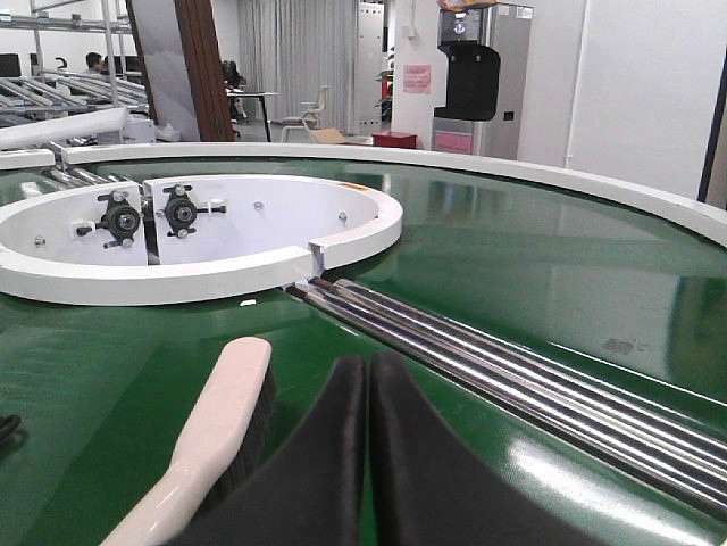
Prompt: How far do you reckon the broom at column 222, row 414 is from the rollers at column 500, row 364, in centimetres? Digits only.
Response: 27.6

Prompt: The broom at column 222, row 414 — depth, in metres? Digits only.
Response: 0.327

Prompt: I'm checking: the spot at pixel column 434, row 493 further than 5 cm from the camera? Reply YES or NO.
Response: YES

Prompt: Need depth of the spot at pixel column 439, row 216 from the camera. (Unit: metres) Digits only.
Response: 1.048

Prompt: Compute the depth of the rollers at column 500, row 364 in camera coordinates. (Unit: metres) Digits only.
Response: 0.510

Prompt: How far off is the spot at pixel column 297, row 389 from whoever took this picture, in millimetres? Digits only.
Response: 468

